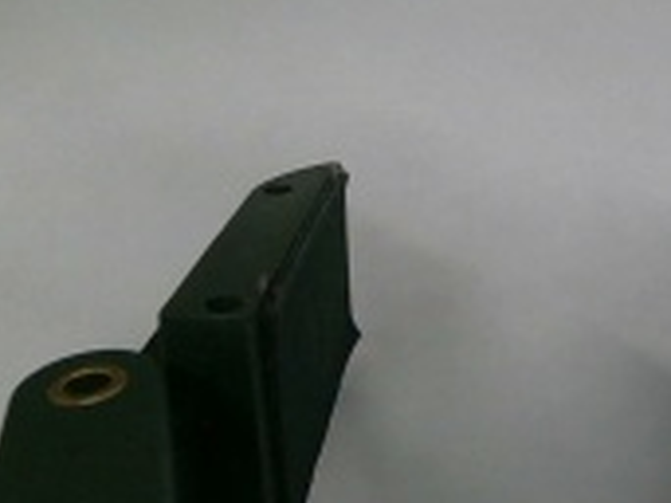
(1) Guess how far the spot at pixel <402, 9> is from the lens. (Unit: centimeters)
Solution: 14.7
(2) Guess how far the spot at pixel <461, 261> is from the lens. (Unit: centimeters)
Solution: 12.1
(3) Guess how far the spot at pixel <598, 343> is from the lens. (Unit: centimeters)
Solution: 11.3
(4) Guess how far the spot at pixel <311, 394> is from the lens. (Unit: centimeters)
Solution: 8.2
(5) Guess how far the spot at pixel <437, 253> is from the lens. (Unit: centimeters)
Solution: 12.2
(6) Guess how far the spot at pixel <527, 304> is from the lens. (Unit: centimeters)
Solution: 11.7
